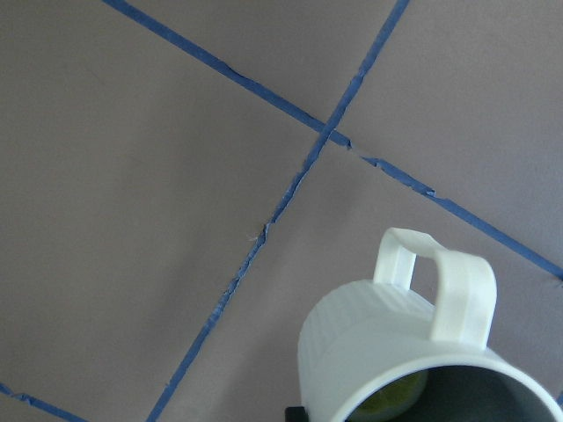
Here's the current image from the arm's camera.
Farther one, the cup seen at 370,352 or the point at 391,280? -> the point at 391,280
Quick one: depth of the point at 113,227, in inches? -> 15.5 inches
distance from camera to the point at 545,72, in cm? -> 38.7 centimetres
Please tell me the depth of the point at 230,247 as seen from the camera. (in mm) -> 404 millimetres
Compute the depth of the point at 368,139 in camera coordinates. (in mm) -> 390 millimetres
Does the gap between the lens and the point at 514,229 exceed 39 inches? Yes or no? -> no
